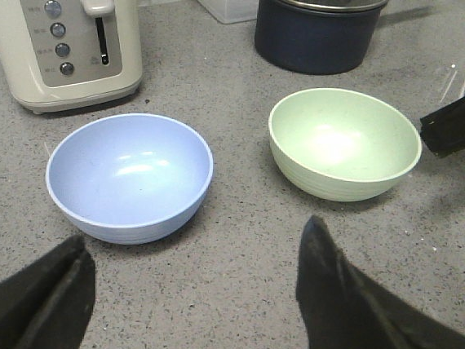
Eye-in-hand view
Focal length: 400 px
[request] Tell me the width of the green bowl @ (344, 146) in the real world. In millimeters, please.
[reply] around 128 millimetres
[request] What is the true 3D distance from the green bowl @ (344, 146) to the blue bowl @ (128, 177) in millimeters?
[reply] around 223 millimetres
